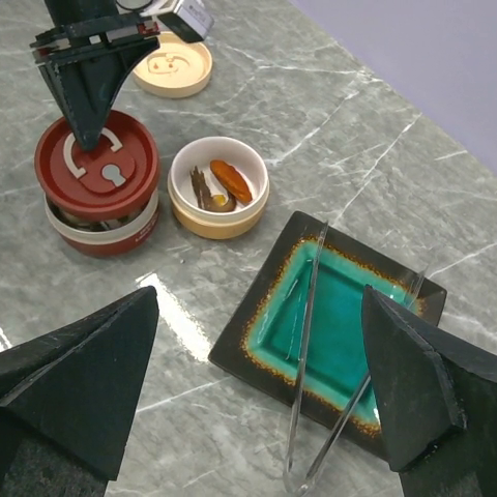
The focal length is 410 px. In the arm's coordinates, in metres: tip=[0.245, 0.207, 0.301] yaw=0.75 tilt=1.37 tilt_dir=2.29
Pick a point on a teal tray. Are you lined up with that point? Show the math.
Teal tray: at (258, 346)
Going straight down, the gripper lands at: (226, 400)
Gap right in the picture ≈ 0.029 m
Gap up in the picture ≈ 0.053 m
Picture right, in the arm's axes = (cos(yaw), sin(yaw)) = (cos(0.75), sin(0.75)) = (0.732, 0.682)
Picture up, in the arm's axes = (-sin(yaw), cos(yaw)) = (-0.682, 0.732)
Move = gap right × picture right + gap up × picture up = 0.029 × (0.732, 0.682) + 0.053 × (-0.682, 0.732) = (-0.015, 0.059) m
New position = tip + move = (0.245, 0.207) + (-0.015, 0.059) = (0.230, 0.266) m
Distance to move = √((-0.015)² + 0.059²) = 0.061 m
Lined up (within 0.02 m)? 0.061 ≥ 0.02, so no
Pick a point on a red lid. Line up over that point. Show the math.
Red lid: at (104, 183)
Going straight down, the gripper lands at: (226, 400)
Gap right in the picture ≈ -0.132 m
Gap up in the picture ≈ 0.181 m
Picture right, in the arm's axes = (cos(yaw), sin(yaw)) = (cos(0.75), sin(0.75)) = (0.732, 0.682)
Picture up, in the arm's axes = (-sin(yaw), cos(yaw)) = (-0.682, 0.732)
Move = gap right × picture right + gap up × picture up = -0.132 × (0.732, 0.682) + 0.181 × (-0.682, 0.732) = (-0.220, 0.042) m
New position = tip + move = (0.245, 0.207) + (-0.220, 0.042) = (0.025, 0.249) m
Distance to move = √((-0.220)² + 0.042²) = 0.224 m
Lined up before moving (within 0.02 m)? 0.224 ≥ 0.02, so no
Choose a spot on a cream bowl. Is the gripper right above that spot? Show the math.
Cream bowl: at (203, 150)
Going straight down, the gripper lands at: (226, 400)
Gap right in the picture ≈ -0.046 m
Gap up in the picture ≈ 0.274 m
Picture right, in the arm's axes = (cos(yaw), sin(yaw)) = (cos(0.75), sin(0.75)) = (0.732, 0.682)
Picture up, in the arm's axes = (-sin(yaw), cos(yaw)) = (-0.682, 0.732)
Move = gap right × picture right + gap up × picture up = -0.046 × (0.732, 0.682) + 0.274 × (-0.682, 0.732) = (-0.221, 0.169) m
New position = tip + move = (0.245, 0.207) + (-0.221, 0.169) = (0.024, 0.376) m
Distance to move = √((-0.221)² + 0.169²) = 0.278 m
Lined up (within 0.02 m)? 0.278 ≥ 0.02, so no
